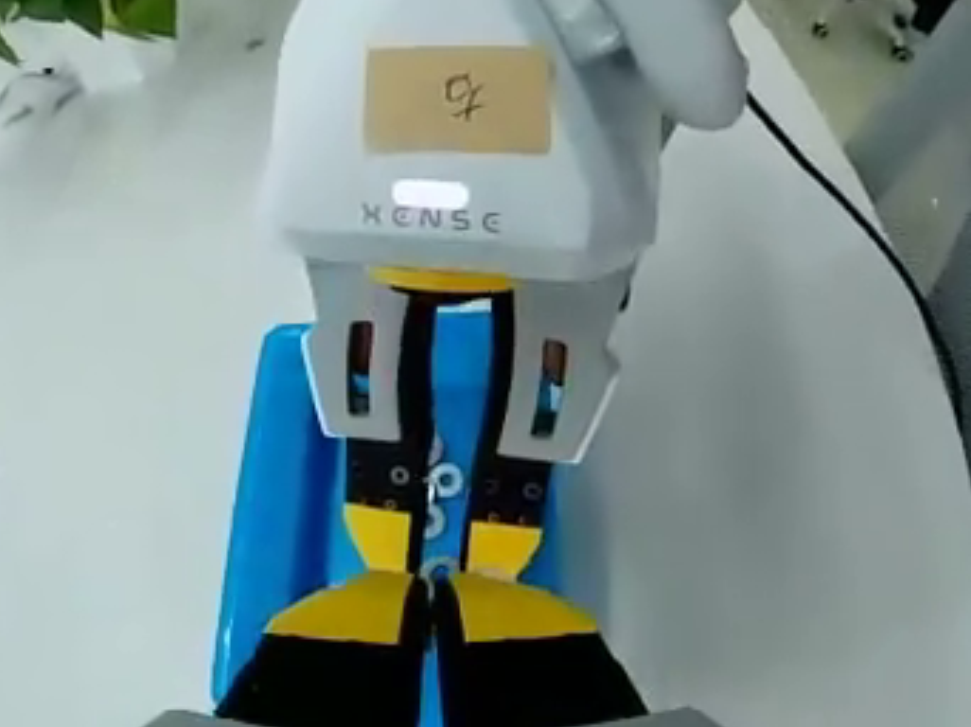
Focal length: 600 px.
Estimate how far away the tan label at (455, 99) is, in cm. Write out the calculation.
Real size: about 2.5 cm
Endpoints: (367, 99), (549, 99)
Size in the image = 549 - 367 = 182 px
Depth = focal length * real size / size in the image = 600 * 2.5 / 182 = 8.2 cm
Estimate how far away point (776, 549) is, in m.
0.22
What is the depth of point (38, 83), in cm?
52.9
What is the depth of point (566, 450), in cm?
15.8
